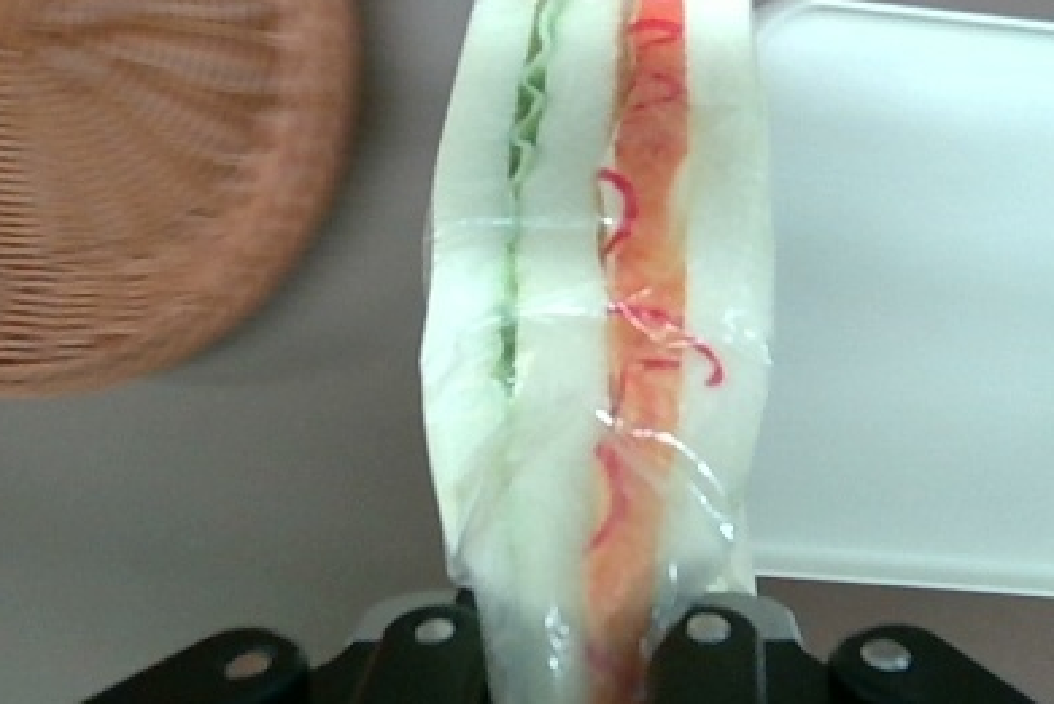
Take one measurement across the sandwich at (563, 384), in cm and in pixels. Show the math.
Physical span ~ 4.4 cm
Edges: (424, 384), (766, 384)
Apparent span = 766 - 424 = 342 px
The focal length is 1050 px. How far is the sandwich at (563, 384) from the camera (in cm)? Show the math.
Depth = focal length * physical span / apparent span = 1050 * 4.4 / 342 = 13.5 cm
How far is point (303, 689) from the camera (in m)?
0.11
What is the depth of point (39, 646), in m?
0.51
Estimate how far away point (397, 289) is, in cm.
45.5
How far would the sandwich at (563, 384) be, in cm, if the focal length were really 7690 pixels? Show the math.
Depth = focal length * physical span / apparent span = 7690 * 4.4 / 342 = 98.9 cm
